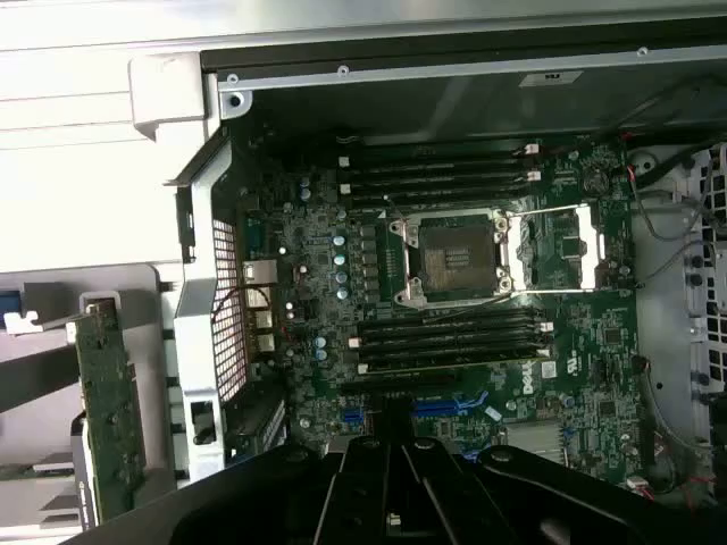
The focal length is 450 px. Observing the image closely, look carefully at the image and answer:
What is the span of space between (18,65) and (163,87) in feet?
0.872

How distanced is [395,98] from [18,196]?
12.72 inches

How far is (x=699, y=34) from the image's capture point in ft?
0.669

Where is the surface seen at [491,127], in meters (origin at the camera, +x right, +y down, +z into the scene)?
(0.095, -0.111, 0.329)

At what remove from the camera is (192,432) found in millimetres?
203

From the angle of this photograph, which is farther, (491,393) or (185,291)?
(491,393)

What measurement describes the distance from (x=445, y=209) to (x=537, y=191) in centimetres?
7.5

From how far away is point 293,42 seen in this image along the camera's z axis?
0.659 feet

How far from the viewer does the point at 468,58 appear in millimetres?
201

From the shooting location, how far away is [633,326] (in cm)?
35.6

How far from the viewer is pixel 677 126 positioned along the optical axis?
13.90 inches

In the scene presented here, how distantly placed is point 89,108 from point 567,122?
37.7cm

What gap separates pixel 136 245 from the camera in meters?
0.366

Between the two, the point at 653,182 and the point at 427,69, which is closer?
the point at 427,69

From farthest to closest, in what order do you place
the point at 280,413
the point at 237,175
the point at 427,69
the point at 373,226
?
the point at 373,226 > the point at 280,413 > the point at 237,175 > the point at 427,69

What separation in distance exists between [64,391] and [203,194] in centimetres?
26.1

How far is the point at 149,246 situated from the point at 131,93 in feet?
0.614

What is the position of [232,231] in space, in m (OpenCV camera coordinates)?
(-0.091, -0.033, 0.312)

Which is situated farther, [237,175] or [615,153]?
[615,153]

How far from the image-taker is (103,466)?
0.297 metres

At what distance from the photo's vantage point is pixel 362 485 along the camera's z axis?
8.7cm

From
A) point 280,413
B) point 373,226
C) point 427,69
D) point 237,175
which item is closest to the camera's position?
point 427,69

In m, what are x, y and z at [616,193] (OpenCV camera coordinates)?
(0.202, -0.067, 0.354)
